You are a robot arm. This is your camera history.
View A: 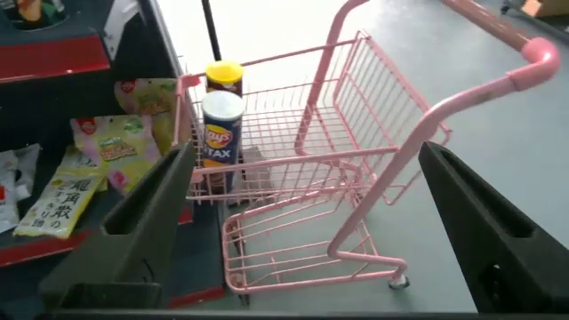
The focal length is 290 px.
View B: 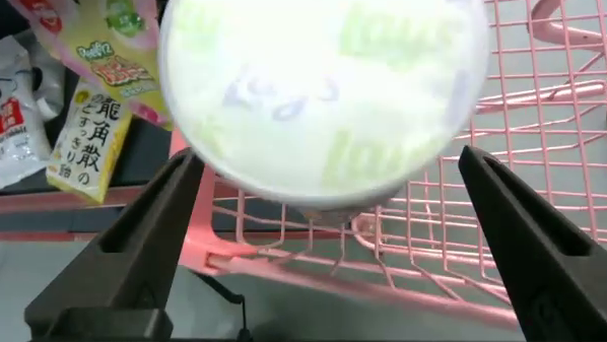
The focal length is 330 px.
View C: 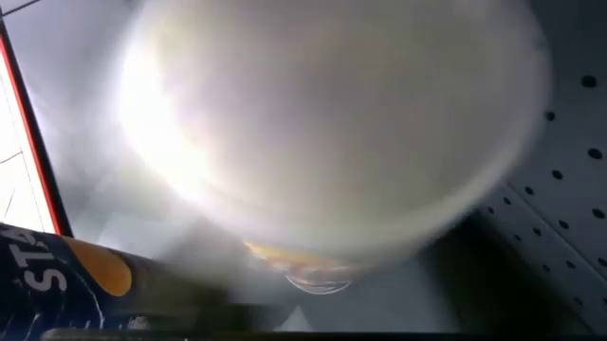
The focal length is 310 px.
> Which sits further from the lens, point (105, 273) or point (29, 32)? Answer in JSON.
{"estimate": "point (29, 32)"}
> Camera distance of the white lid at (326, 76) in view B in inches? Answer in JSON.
{"estimate_in": 2.4}
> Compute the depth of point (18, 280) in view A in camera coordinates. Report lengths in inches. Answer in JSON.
{"estimate_in": 37.4}
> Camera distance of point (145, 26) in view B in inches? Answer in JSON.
{"estimate_in": 10.1}
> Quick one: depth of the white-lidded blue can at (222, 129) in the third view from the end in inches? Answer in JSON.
{"estimate_in": 17.6}
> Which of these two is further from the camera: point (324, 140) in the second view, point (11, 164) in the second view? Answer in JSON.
{"estimate": "point (11, 164) in the second view"}
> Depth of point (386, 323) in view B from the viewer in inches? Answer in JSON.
{"estimate_in": 31.5}
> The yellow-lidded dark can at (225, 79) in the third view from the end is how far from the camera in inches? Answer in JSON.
{"estimate_in": 19.7}
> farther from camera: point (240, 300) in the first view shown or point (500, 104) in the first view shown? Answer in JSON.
{"estimate": "point (500, 104) in the first view shown"}
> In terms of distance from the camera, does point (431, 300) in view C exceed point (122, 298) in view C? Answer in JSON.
{"estimate": true}
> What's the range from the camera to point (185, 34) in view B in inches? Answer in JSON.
{"estimate_in": 2.5}
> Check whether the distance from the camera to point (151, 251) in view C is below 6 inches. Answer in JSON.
{"estimate": false}
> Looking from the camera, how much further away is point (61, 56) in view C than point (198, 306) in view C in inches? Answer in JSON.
{"estimate_in": 4.4}
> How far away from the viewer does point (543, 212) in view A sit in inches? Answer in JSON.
{"estimate_in": 52.6}
